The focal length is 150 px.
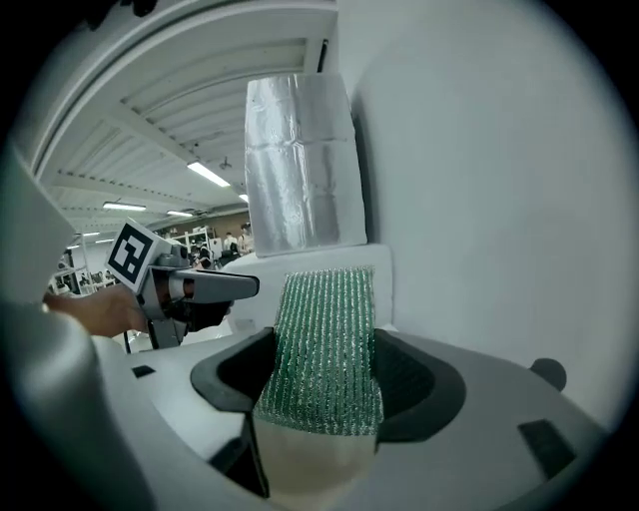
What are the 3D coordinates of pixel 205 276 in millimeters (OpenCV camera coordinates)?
(-125, 23, 138)

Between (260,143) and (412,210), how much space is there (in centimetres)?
48.2

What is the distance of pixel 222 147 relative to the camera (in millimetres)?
1767

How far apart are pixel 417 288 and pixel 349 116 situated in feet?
1.889

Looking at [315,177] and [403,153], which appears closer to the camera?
[403,153]

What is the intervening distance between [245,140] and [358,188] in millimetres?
405

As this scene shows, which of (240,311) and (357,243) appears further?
(357,243)

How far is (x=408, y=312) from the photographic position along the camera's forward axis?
1.212 feet

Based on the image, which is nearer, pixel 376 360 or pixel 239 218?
pixel 376 360

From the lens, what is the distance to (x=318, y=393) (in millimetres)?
68

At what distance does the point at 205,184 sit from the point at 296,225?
3797 mm

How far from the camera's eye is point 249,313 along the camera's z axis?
0.374 meters

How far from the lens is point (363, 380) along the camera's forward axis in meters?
0.069

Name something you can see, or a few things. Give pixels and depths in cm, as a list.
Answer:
- green scrubber (326, 349): 8.3 cm

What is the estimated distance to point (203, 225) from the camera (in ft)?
14.231

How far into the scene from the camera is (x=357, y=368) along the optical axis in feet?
0.242

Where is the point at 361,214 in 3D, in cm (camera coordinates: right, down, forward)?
(12.6, -12.9, 45.1)

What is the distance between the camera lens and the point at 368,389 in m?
0.066
